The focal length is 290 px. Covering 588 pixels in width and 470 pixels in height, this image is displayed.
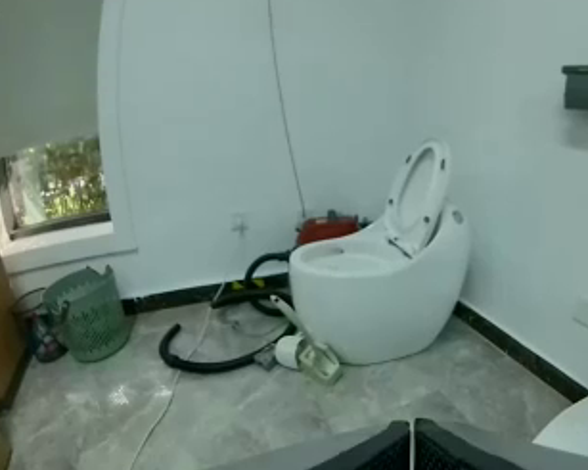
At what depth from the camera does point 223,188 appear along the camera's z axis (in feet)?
4.895

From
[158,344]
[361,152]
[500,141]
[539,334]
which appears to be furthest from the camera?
[361,152]

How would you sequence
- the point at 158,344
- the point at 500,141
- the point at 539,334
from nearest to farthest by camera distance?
the point at 539,334 < the point at 500,141 < the point at 158,344

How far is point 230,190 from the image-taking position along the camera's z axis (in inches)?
59.09

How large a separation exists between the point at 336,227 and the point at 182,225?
75.5 centimetres

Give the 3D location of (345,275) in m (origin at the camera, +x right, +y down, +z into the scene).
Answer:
(0.153, 0.121, 0.867)

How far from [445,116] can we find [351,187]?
0.610 metres

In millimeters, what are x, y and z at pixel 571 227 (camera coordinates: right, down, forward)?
(858, -58, 639)

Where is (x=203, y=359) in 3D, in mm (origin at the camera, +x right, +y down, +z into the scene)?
(-382, 481, 1143)

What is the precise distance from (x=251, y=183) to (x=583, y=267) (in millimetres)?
1462

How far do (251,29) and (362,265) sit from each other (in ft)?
3.925

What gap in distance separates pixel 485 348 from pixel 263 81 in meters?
1.586

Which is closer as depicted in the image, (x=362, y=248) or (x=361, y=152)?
(x=362, y=248)

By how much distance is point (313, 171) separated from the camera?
1529 millimetres

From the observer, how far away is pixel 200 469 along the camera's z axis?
2.226ft

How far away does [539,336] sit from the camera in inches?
29.93

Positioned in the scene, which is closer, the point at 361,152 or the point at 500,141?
the point at 500,141

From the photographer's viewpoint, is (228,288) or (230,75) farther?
(228,288)

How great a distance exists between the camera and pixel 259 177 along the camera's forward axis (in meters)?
1.505

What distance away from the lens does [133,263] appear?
1481 millimetres

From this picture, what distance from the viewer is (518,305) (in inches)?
33.92

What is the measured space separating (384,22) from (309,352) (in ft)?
5.251

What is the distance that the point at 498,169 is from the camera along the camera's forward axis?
0.927 metres
